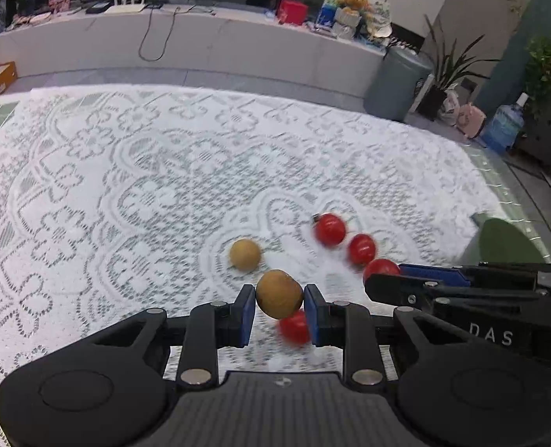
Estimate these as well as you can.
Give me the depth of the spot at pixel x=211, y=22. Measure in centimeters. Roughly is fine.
The spot at pixel x=211, y=22 lies at roughly 113 cm from the camera.

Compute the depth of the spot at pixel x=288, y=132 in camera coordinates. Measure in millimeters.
Along the camera's viewing axis, the spot at pixel x=288, y=132 is 403 mm out.

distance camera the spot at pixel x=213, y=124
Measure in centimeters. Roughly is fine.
In this image, the depth of the spot at pixel x=213, y=124 is roughly 38 cm.

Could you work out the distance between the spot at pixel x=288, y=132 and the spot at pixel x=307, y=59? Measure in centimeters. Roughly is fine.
The distance separating the spot at pixel x=288, y=132 and the spot at pixel x=307, y=59 is roughly 122 cm.

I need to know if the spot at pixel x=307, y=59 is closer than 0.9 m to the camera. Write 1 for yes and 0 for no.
0

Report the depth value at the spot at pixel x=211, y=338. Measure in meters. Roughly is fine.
The distance from the camera to the spot at pixel x=211, y=338 is 0.08 m.

